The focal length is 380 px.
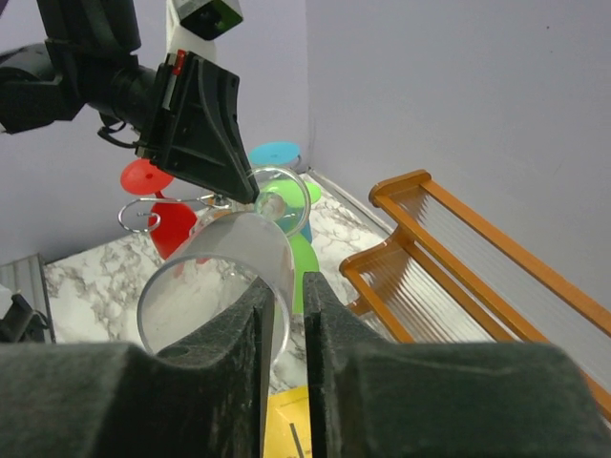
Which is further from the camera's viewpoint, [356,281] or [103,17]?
[356,281]

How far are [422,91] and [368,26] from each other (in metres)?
0.185

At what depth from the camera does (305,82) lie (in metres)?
1.004

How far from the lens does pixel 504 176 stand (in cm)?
63.0

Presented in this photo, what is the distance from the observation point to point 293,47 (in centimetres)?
92.7

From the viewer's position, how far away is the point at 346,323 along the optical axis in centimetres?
9.1

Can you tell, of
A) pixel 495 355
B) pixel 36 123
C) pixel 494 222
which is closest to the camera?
pixel 495 355

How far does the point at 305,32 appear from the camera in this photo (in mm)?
922

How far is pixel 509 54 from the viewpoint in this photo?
1.799ft

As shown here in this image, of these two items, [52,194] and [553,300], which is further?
[52,194]

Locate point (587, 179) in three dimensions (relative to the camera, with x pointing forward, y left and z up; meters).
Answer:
(0.522, -0.394, 0.072)

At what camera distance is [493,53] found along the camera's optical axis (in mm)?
568

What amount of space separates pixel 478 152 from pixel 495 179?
0.183 feet

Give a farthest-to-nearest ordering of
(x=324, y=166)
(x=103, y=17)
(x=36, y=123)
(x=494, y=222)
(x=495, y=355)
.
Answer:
1. (x=324, y=166)
2. (x=494, y=222)
3. (x=36, y=123)
4. (x=103, y=17)
5. (x=495, y=355)

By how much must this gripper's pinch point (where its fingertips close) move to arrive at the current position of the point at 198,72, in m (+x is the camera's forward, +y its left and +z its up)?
(0.152, 0.081, 0.146)

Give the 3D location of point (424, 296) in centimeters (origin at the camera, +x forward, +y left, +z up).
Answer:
(74.7, -23.3, -13.0)

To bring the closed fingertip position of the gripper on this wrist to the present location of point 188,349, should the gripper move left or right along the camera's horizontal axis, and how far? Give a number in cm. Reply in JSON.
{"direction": "left", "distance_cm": 1.7}

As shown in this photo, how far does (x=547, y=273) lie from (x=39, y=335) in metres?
0.807

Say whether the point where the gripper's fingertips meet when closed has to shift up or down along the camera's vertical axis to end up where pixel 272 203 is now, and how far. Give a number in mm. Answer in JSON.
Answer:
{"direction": "up", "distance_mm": 42}

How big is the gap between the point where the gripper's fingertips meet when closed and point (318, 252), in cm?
72.5

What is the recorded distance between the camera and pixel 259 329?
94mm

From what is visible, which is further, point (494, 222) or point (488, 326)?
point (494, 222)

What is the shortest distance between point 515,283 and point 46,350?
1.756ft

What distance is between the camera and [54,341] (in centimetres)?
69.3

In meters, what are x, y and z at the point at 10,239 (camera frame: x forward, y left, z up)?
(0.811, 0.647, -0.018)

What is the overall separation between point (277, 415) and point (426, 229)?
372mm

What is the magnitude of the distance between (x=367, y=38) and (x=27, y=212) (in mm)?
810
